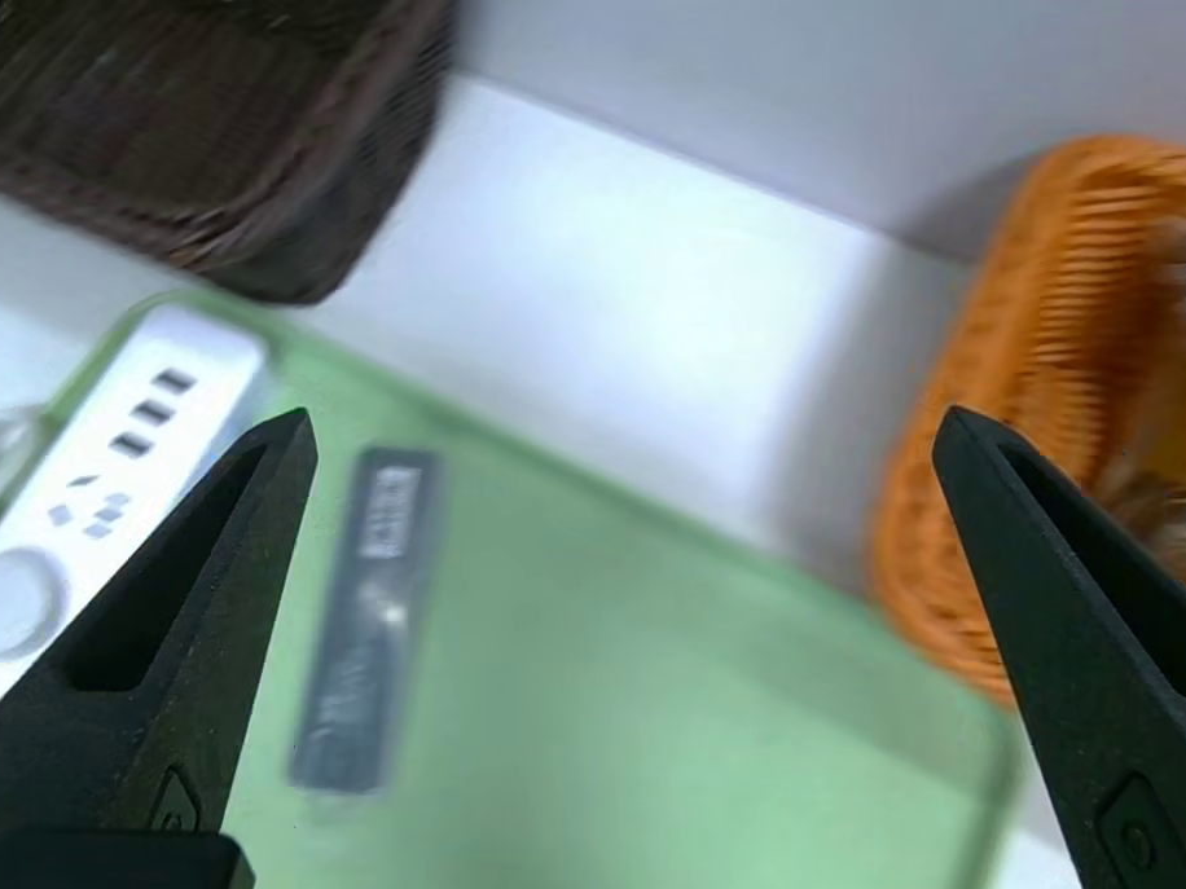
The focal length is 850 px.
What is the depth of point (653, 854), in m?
0.28
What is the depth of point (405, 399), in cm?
34.8
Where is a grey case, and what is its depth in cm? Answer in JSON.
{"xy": [368, 608], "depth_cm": 30.5}
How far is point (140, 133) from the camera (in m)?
0.40
